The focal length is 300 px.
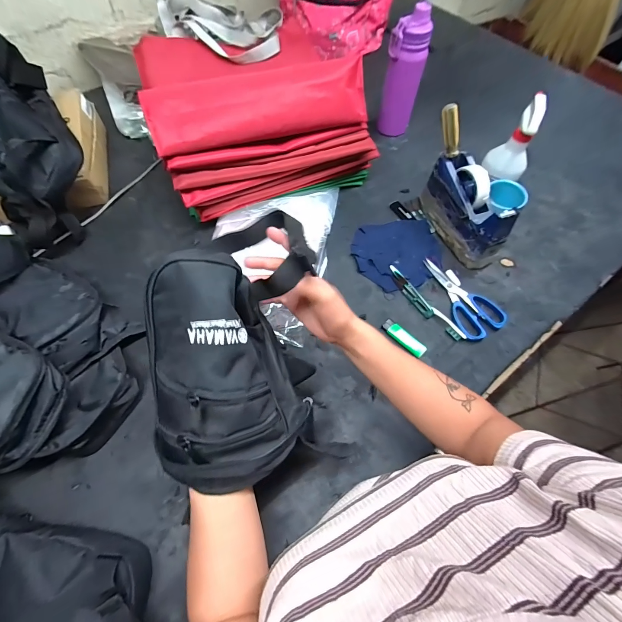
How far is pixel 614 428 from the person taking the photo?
3.648 feet

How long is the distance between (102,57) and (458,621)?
114.5 centimetres

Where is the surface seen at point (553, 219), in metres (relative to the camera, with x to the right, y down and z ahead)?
(0.512, -0.192, 0.633)

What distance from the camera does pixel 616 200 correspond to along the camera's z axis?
72.9 centimetres

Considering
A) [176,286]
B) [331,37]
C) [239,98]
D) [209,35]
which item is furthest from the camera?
[331,37]

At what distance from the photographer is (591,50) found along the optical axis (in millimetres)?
1262

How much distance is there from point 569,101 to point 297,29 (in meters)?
0.792

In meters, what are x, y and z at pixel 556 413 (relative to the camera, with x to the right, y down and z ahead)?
(0.959, 0.399, 1.171)

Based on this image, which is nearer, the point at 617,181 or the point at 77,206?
the point at 77,206

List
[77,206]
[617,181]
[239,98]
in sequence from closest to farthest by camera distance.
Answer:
1. [239,98]
2. [77,206]
3. [617,181]

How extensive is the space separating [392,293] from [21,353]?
57.2 centimetres

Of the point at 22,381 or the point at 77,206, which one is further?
the point at 77,206

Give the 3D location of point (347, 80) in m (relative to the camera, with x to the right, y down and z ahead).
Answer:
(0.066, -0.417, 0.543)

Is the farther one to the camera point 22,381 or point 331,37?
point 331,37

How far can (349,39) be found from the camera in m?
0.878

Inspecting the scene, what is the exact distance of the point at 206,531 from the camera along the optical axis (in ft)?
0.955

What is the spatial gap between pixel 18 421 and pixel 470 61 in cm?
138.0

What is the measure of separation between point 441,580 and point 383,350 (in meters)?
0.201

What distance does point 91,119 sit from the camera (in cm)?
66.4

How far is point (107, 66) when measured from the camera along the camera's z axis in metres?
0.741

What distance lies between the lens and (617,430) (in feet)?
3.630

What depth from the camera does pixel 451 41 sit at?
918 millimetres

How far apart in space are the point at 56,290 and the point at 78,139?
0.347m
